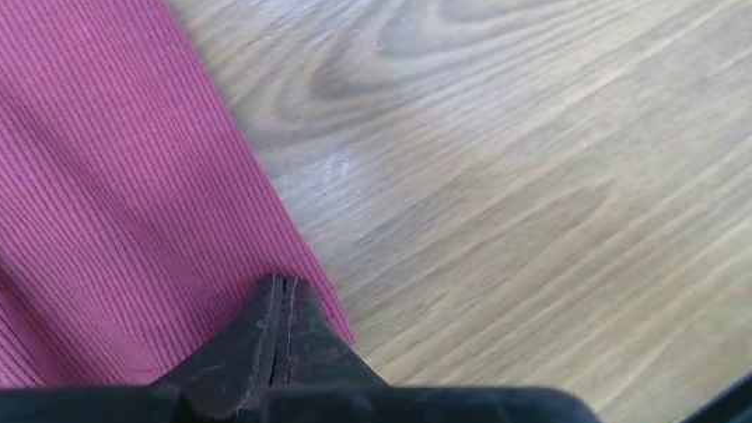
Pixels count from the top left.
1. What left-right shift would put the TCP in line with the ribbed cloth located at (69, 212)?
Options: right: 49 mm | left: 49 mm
left: 49 mm
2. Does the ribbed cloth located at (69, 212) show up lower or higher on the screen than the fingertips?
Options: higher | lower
higher
